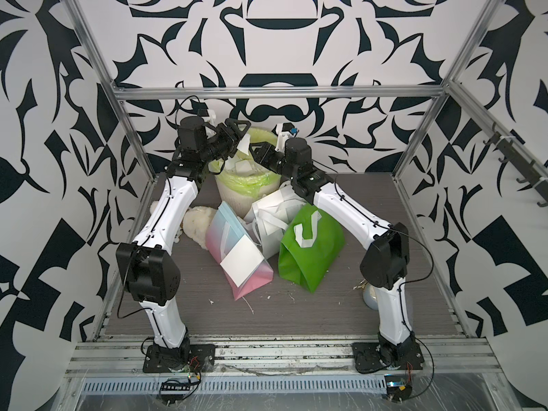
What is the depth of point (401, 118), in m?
1.076
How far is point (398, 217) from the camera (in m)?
1.125
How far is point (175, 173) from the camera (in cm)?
59.4
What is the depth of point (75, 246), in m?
0.799
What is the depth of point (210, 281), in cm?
90.7
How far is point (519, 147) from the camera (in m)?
0.675
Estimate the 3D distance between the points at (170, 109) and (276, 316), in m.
0.863
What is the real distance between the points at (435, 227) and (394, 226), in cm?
60.6
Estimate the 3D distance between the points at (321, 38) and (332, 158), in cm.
52.9
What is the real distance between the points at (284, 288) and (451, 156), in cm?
76.5
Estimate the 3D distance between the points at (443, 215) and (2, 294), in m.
1.308
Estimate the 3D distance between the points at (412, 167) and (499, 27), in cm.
55.3
